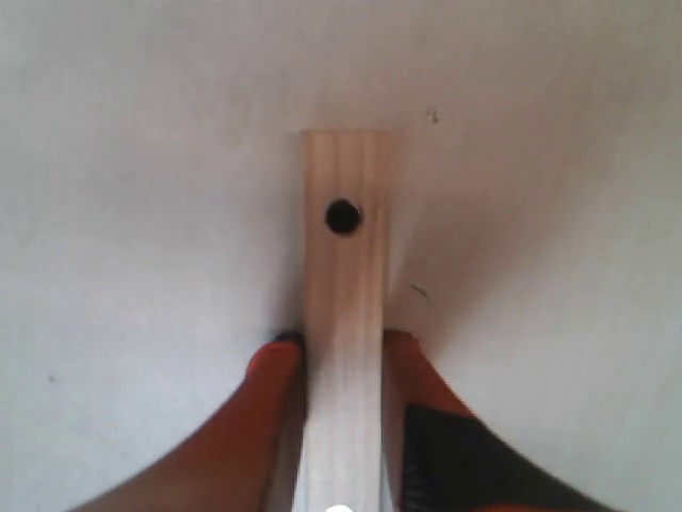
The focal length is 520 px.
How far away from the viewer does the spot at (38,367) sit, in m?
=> 0.125
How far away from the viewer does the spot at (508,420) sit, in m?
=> 0.128
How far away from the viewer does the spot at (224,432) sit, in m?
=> 0.077
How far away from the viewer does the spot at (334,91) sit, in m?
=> 0.109
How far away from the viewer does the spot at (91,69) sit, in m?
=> 0.108
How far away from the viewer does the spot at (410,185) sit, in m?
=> 0.114
